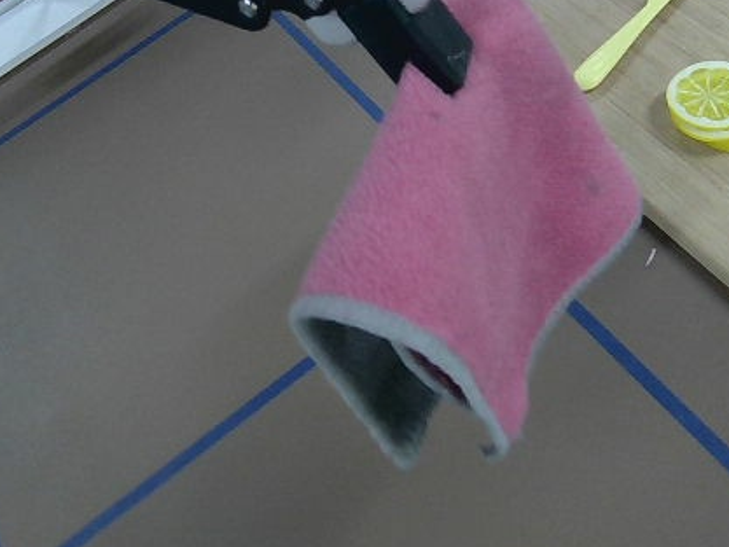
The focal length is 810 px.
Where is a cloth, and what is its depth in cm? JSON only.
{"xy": [490, 200], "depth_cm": 24.8}
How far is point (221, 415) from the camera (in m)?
0.54
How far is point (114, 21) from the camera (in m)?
0.82
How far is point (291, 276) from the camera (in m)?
0.59
